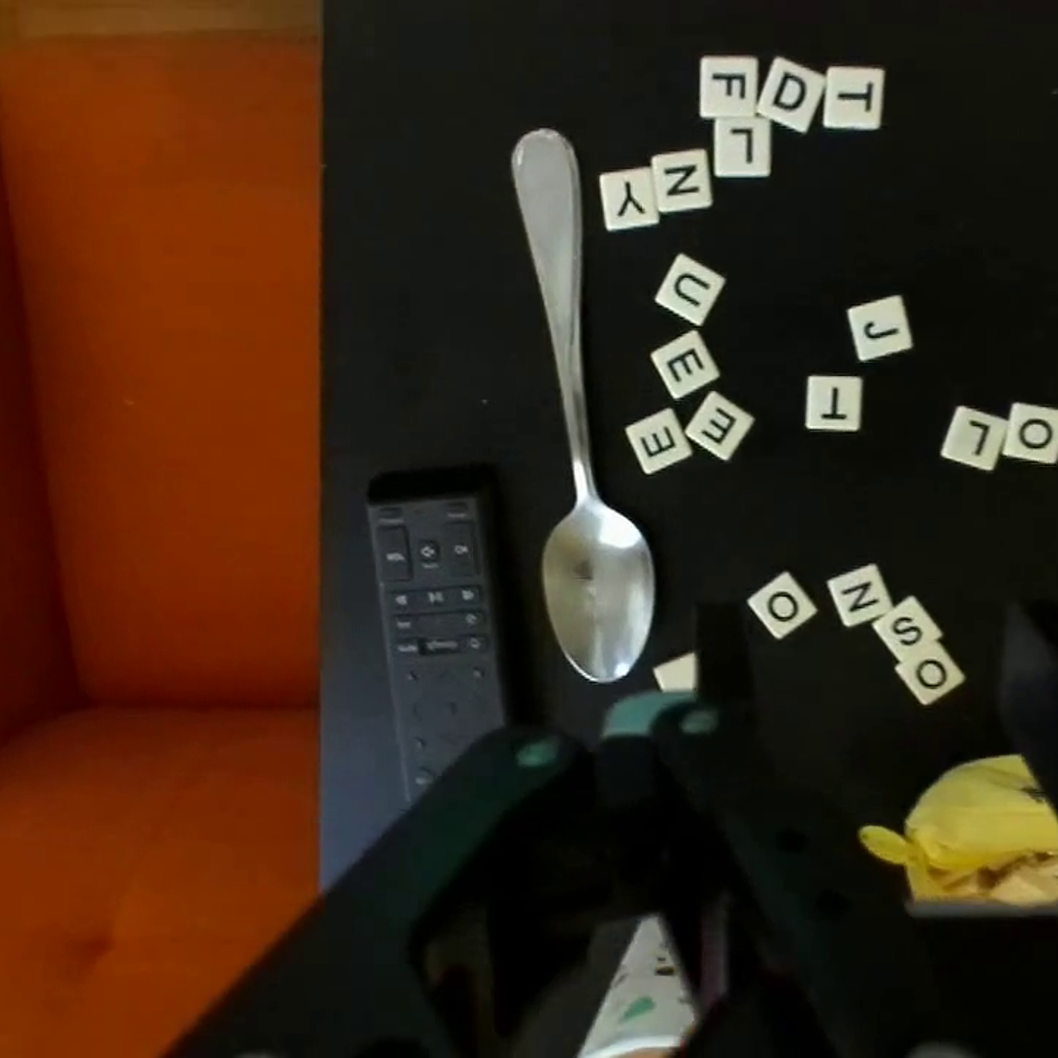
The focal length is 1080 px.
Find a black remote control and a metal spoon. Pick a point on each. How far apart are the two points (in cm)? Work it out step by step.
Black remote control: at (437, 634), depth ≈ 40.0 cm
Metal spoon: at (597, 588), depth ≈ 39.8 cm
Offset in the image plane ≈ 6.2 cm
Depth offset = 40.0 − 39.8 = 0.2 cm
Total distance = √(offset in the image plane² + depth offset²) = √(6.2² + 0.2²) = 6.2 cm
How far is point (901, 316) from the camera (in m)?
0.38
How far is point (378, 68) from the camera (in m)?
0.38
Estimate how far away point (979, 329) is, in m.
0.38
